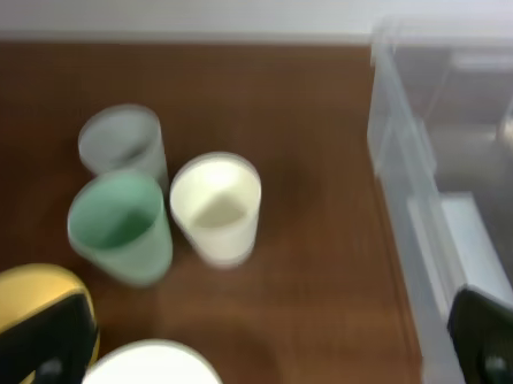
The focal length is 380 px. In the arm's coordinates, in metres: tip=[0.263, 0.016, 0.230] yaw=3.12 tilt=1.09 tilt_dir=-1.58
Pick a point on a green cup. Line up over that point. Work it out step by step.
Green cup: at (117, 219)
Spot straight below the gripper: below the picture
Offset right in the picture ≈ -0.152 m
Offset up in the picture ≈ 0.147 m
Picture right, in the arm's axes = (cos(yaw), sin(yaw)) = (cos(3.12), sin(3.12)) = (-1.000, 0.022)
Picture up, in the arm's axes = (-sin(yaw), cos(yaw)) = (-0.022, -1.000)
Move = offset right × picture right + offset up × picture up = -0.152 × (-1.000, 0.022) + 0.147 × (-0.022, -1.000) = (0.149, -0.150) m
Target = tip + move = (0.263, 0.016) + (0.149, -0.150) = (0.412, -0.134) m
Distance to move = √(0.149² + (-0.150)²) = 0.211 m
Already lined up (within 0.02 m)? 0.211 ≥ 0.02, so no
